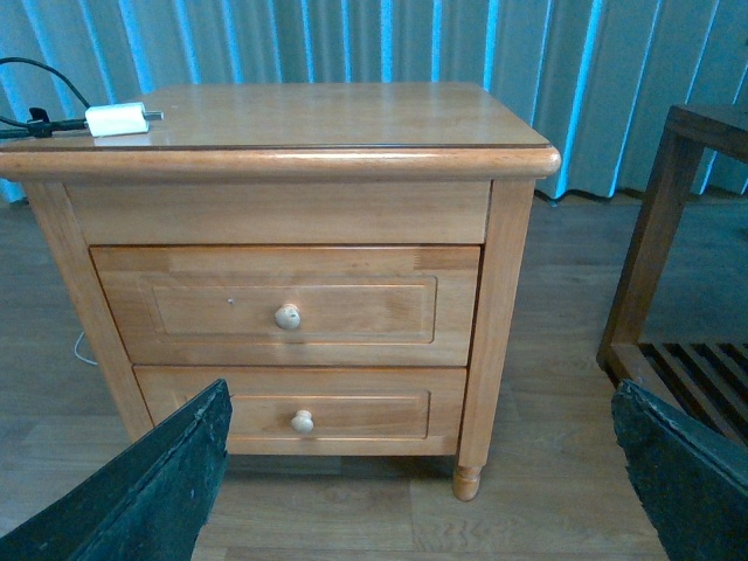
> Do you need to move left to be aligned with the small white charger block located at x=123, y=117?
Yes
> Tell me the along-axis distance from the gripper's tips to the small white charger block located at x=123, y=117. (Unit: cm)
35.3
